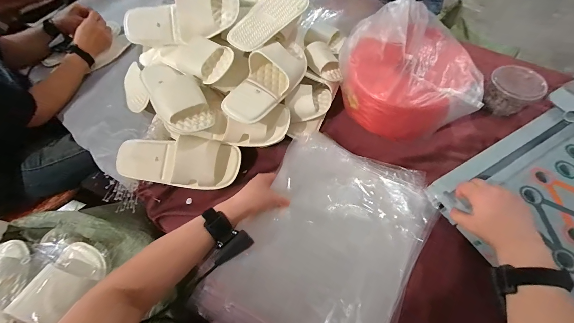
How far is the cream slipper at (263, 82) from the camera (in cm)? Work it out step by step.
Edge pixels: (297, 43), (229, 117)
Physical size parallel to the image plane ≈ 22.3 cm
Size in pixels = √((297 - 229)² + (117 - 43)²) = 100 px
Focal length ≈ 250 px
Distance from the camera = focal length × physical size / size in pixels = 250 × 22.3 / 100 = 55.8 cm
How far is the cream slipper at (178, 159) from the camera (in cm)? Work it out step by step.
Edge pixels: (118, 150), (239, 169)
Physical size parallel to the image plane ≈ 27.1 cm
Size in pixels = √((239 - 118)² + (169 - 150)²) = 122 px
Distance from the camera = focal length × physical size / size in pixels = 250 × 27.1 / 122 = 55.5 cm
